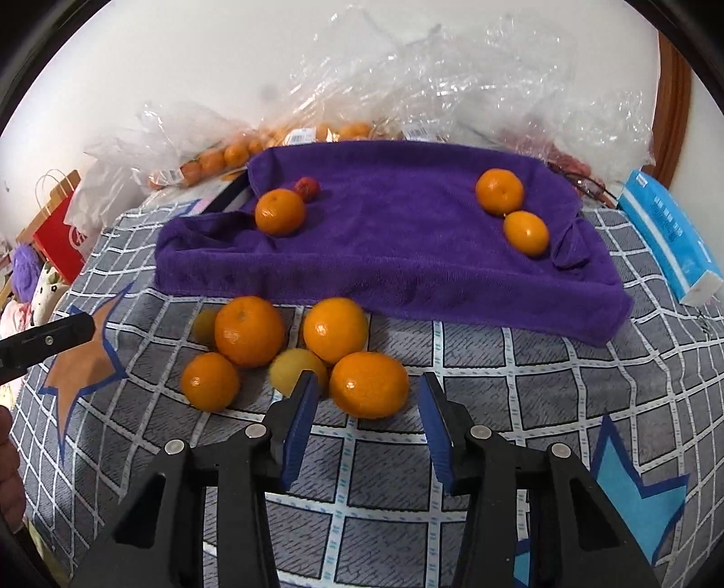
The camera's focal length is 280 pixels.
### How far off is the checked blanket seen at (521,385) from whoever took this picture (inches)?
5.1 in

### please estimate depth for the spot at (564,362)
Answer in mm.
130 mm

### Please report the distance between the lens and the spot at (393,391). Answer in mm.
114 mm

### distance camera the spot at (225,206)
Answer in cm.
23.3 cm

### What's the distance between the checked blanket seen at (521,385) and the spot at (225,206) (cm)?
28.0 cm

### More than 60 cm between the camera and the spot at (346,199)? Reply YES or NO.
NO

